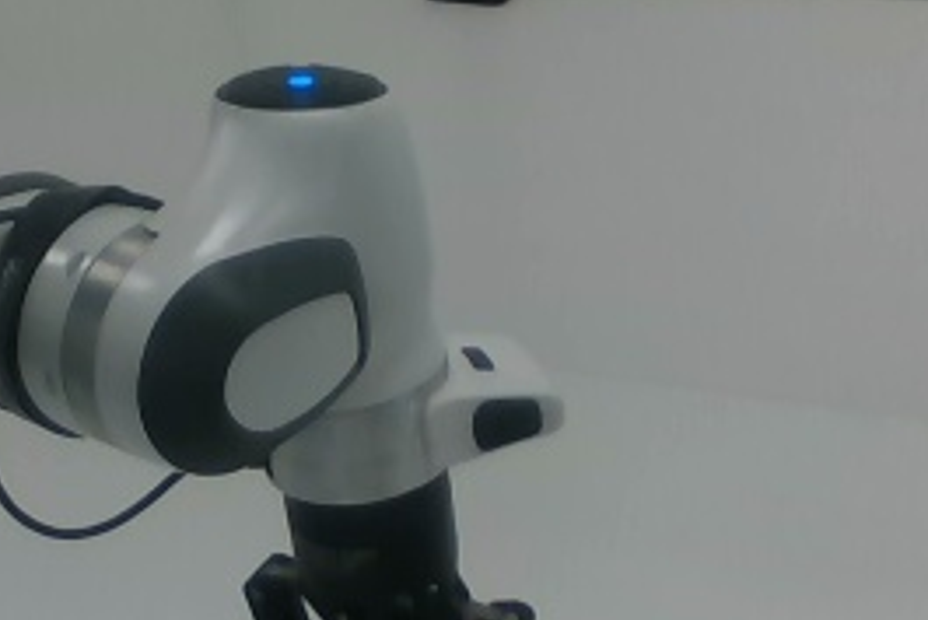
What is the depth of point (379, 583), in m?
0.926
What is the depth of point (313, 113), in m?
0.818
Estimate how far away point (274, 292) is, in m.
0.796
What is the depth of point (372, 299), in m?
0.852
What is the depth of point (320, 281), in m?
0.809
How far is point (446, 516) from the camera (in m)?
0.935
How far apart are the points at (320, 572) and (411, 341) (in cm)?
12.0
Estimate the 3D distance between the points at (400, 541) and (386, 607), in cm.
5.4
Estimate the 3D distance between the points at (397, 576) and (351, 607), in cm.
5.2
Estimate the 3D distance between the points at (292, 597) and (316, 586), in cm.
6.1
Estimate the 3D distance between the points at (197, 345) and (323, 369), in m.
0.060
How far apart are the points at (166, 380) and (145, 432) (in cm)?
2.4
